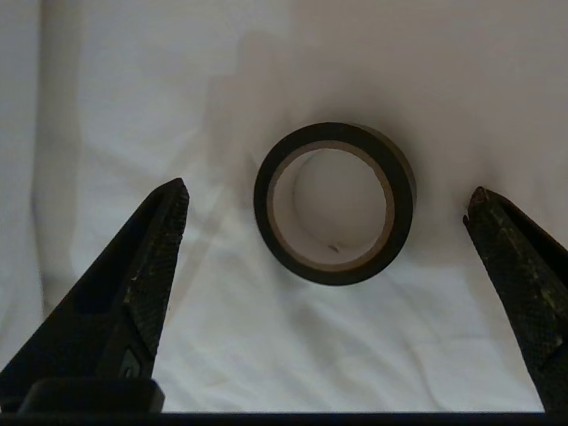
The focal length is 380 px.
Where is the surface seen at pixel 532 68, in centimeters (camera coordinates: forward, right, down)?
(11.1, 7.5, -4.4)

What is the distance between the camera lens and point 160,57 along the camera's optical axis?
0.151 metres

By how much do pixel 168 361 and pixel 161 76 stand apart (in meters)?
0.135

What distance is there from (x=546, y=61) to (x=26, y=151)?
193mm

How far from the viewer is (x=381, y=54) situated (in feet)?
0.410

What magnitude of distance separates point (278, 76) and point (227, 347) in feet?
0.401

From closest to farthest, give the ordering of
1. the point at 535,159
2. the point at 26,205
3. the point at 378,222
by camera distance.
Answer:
the point at 535,159 < the point at 378,222 < the point at 26,205

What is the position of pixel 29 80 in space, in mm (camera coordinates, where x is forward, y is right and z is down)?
(156, -102, -53)

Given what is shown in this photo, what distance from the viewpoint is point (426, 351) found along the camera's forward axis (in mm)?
146

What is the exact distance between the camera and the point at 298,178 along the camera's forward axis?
14.4cm

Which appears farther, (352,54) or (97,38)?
(97,38)

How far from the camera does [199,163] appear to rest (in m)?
0.159

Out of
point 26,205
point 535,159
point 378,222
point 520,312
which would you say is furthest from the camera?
point 26,205

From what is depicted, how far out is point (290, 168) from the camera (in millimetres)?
139

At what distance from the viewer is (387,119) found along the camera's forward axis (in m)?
0.130

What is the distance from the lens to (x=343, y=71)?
131 millimetres

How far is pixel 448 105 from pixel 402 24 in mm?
30

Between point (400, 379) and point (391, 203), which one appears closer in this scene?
point (391, 203)

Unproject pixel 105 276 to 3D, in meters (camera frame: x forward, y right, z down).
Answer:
(0.083, -0.038, 0.013)

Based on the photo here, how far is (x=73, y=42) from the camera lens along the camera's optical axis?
0.160 m

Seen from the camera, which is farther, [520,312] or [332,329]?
[332,329]

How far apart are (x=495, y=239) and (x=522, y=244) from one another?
12 millimetres

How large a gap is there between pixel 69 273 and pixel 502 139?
20.7 centimetres
